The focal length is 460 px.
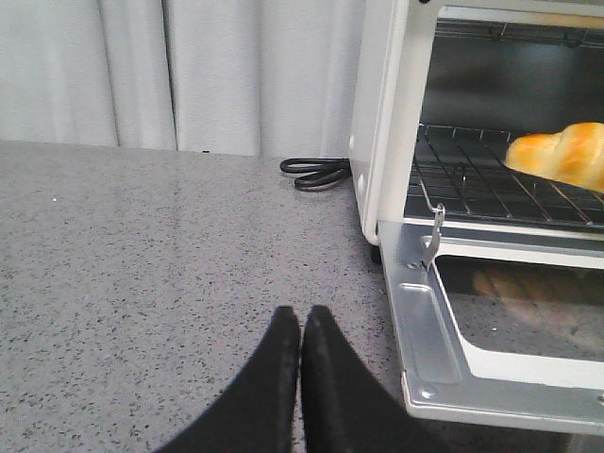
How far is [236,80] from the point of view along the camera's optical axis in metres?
0.561

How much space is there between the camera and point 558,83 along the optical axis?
0.444 m

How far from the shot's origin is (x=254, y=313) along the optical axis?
0.296 meters

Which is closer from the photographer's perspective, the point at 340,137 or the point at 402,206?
the point at 402,206

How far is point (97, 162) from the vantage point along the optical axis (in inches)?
21.40

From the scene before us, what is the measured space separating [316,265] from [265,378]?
0.912 feet

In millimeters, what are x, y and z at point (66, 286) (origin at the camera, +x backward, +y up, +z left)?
(-314, -53, 158)

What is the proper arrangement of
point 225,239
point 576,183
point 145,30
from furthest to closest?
point 145,30, point 225,239, point 576,183

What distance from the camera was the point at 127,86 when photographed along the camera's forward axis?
0.568 m

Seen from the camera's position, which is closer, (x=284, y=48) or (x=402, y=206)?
(x=402, y=206)

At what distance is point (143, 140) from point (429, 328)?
0.475 metres

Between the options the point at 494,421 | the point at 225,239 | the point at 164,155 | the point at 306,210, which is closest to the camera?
the point at 494,421

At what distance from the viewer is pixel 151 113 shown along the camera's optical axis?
581 mm

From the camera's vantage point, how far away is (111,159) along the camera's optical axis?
0.561 meters

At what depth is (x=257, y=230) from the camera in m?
0.407

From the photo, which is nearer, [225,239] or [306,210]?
[225,239]

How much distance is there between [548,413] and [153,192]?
0.393 meters

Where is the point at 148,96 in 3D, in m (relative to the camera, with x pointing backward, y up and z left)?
(-0.571, 0.136, 0.188)

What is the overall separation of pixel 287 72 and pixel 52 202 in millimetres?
296

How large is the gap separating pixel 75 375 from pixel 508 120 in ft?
1.413

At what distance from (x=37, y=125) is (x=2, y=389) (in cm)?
44.9

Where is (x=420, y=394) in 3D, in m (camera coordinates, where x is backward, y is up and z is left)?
(-0.192, -0.077, -0.048)

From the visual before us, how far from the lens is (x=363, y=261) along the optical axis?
36.5 centimetres
